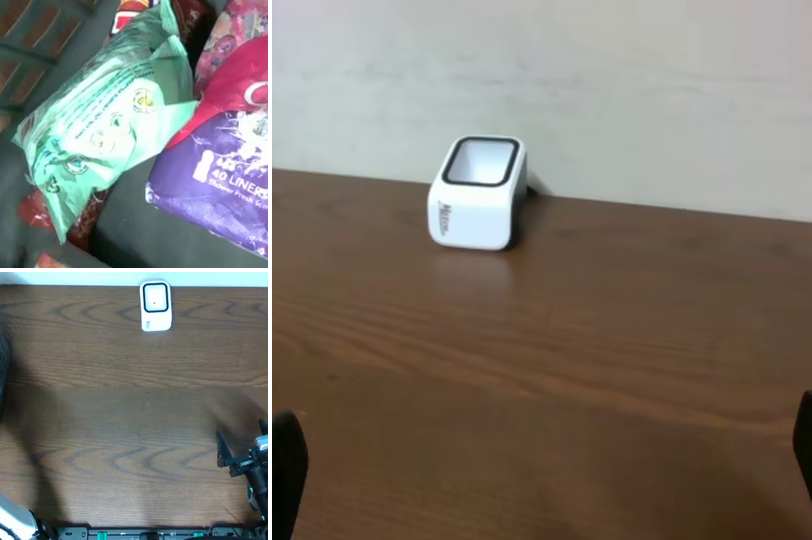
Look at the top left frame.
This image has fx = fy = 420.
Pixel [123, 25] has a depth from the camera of 23.3 cm.
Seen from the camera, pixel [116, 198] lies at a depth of 27.6 cm.
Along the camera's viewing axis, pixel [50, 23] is 23.5 cm out.
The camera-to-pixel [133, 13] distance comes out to 24.3 cm.
